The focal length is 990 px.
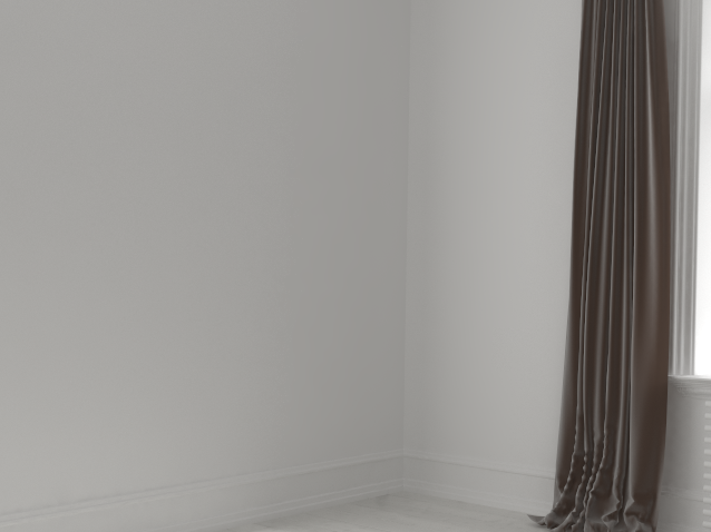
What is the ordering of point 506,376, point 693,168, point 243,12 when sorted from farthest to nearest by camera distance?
point 506,376, point 243,12, point 693,168

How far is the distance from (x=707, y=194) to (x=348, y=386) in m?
1.85

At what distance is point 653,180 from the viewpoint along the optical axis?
395 centimetres

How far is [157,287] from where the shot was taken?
3.92 m

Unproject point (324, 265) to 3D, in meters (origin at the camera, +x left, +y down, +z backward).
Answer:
(0.14, 0.00, -4.59)

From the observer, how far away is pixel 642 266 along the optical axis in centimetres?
396

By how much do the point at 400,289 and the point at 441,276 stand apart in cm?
24

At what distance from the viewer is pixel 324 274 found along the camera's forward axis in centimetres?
459

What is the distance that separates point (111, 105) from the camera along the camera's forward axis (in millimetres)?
3788

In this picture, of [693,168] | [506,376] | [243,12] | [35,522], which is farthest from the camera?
[506,376]

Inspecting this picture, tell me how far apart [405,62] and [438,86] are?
0.77 feet

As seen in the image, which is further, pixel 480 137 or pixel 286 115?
pixel 480 137

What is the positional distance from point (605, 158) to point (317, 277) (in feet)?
4.58

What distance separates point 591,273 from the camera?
4.11 metres

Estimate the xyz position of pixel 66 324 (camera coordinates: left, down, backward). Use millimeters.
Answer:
(1035, 213, -3634)

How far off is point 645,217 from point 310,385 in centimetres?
167

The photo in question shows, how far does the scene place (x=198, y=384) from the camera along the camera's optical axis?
4.06 m

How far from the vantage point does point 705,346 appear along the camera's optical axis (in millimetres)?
4048

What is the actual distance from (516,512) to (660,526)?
700mm

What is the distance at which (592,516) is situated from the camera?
3994 millimetres

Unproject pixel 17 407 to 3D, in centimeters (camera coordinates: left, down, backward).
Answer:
(117, 49, -349)

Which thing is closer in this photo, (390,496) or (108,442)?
(108,442)
